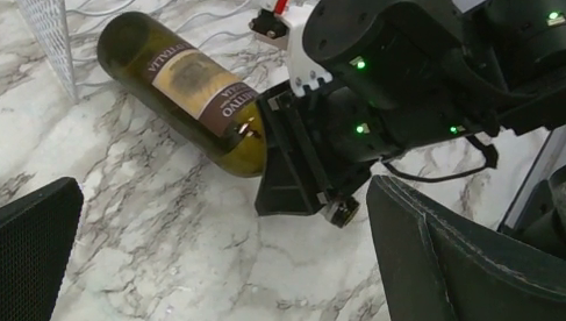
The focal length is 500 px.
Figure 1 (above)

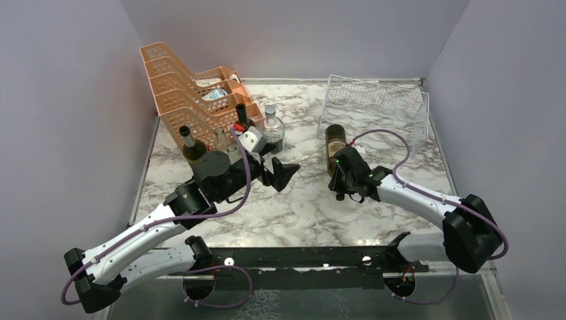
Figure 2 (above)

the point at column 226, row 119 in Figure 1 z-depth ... 16 inches
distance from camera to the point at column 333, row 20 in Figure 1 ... 11 inches
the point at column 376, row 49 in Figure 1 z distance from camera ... 10 inches
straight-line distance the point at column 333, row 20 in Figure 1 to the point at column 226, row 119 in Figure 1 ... 6 inches
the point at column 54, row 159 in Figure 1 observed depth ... 19 inches
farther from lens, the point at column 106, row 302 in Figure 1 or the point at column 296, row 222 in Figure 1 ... the point at column 296, row 222 in Figure 1
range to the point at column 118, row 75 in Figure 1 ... 18 inches
